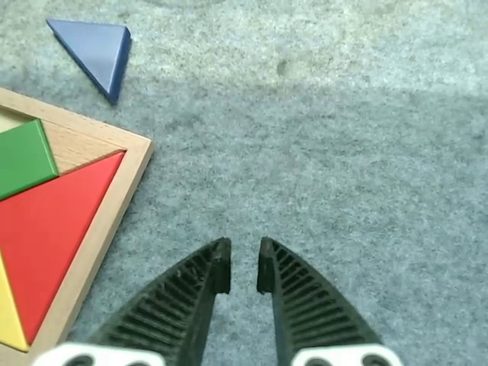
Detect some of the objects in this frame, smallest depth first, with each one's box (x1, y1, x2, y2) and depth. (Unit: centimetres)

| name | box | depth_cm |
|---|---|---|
| yellow block | [0, 255, 29, 352] | 14.8 |
| red triangle block | [0, 152, 124, 344] | 16.1 |
| wooden puzzle tray | [0, 88, 153, 366] | 16.8 |
| green block | [0, 120, 59, 200] | 17.0 |
| yellow block | [42, 120, 124, 175] | 17.3 |
| blue triangle block | [47, 19, 131, 104] | 19.2 |

